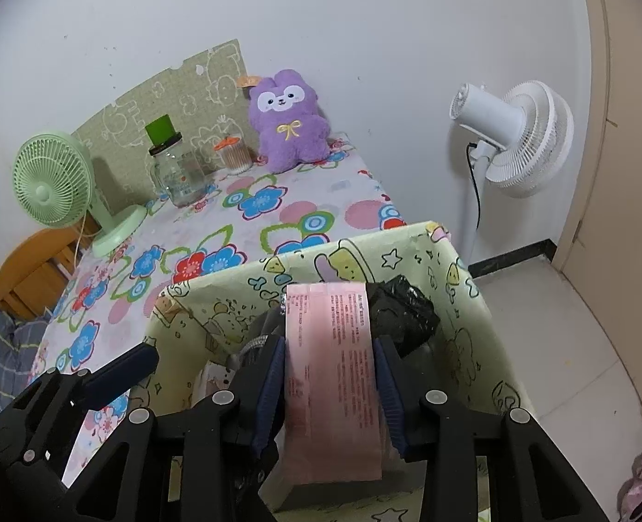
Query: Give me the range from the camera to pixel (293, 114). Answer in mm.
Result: 471 mm.
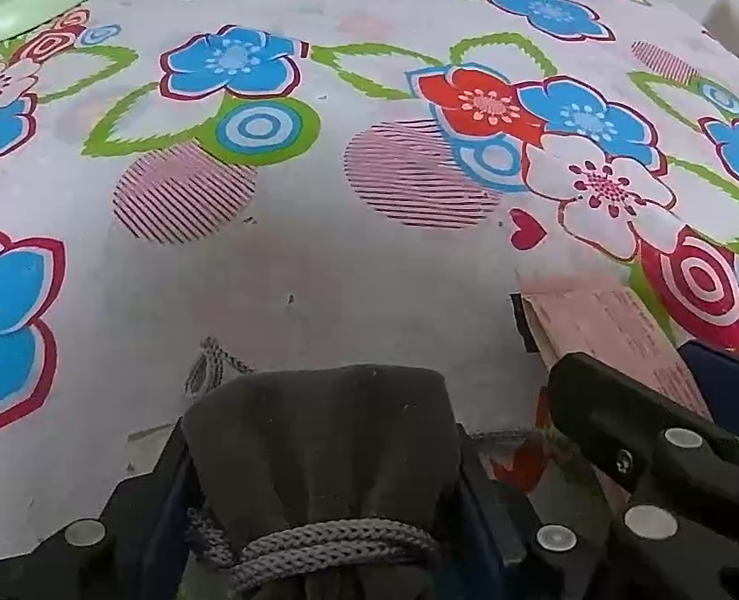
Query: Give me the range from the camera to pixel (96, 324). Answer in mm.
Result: 146 mm.
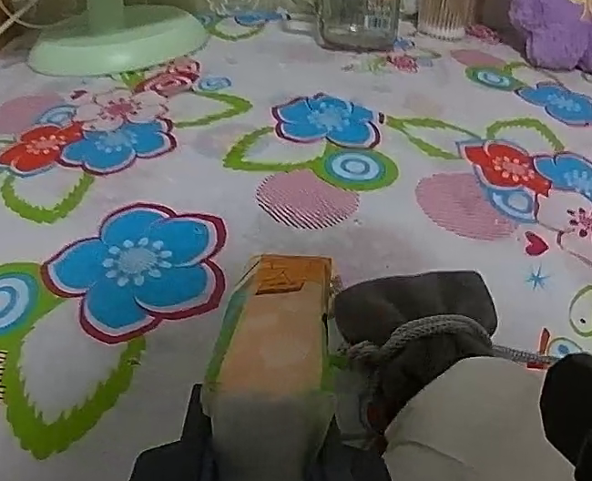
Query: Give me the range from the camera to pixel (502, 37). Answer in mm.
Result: 583 mm.
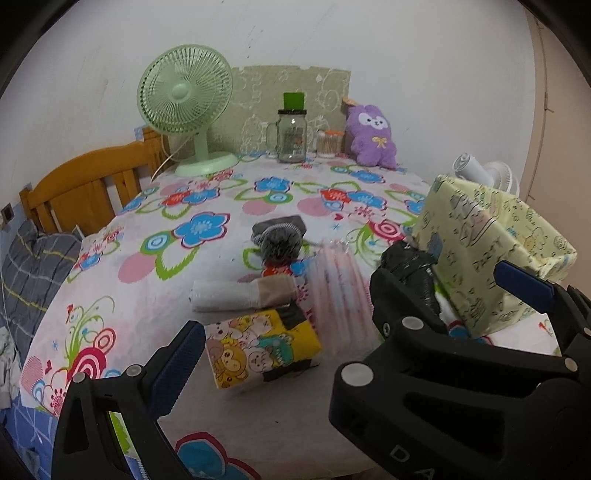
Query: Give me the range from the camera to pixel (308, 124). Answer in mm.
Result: 617 mm.
